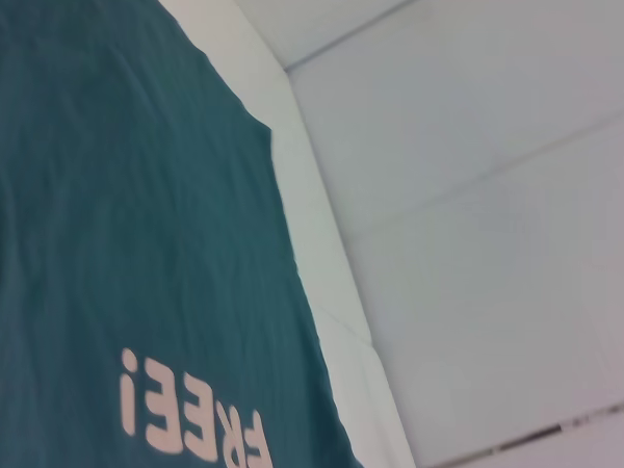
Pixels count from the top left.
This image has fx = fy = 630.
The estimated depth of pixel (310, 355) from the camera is 63.7 cm.
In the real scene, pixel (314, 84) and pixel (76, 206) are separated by 84.5 cm, point to point.
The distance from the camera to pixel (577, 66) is 95.9 cm.
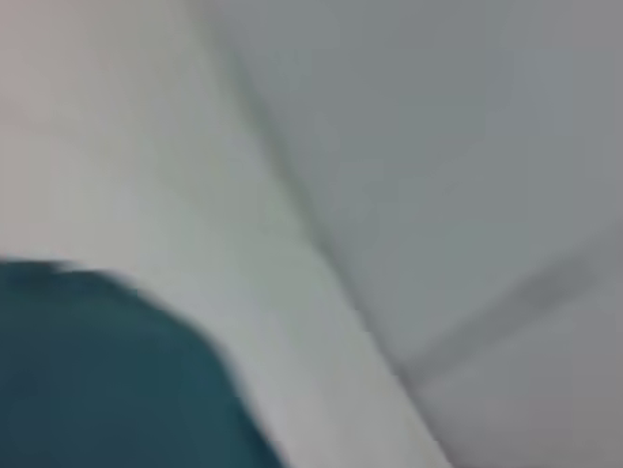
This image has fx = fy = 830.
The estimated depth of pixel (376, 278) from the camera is 91.1 cm.
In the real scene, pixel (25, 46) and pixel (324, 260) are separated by 44.0 cm, point to point.
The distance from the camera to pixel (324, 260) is 91.1 cm.
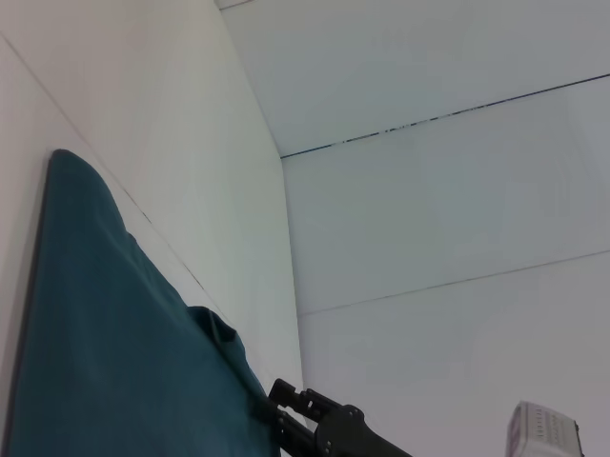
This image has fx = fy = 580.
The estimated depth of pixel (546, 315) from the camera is 90.4 cm.
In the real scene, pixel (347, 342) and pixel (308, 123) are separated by 45.4 cm, point to point.
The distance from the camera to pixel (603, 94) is 108.6 cm.
